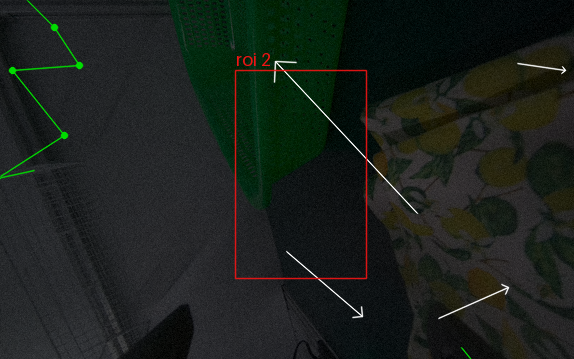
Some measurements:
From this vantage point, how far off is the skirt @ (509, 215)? 10.8cm.
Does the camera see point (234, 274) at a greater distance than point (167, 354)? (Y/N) Y.
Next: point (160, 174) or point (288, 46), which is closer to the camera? Point (288, 46).
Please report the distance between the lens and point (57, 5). 48.0cm.
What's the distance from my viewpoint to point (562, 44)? 8.3cm.
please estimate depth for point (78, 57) 51.8cm.
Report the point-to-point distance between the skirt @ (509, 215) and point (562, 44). 7.0cm.
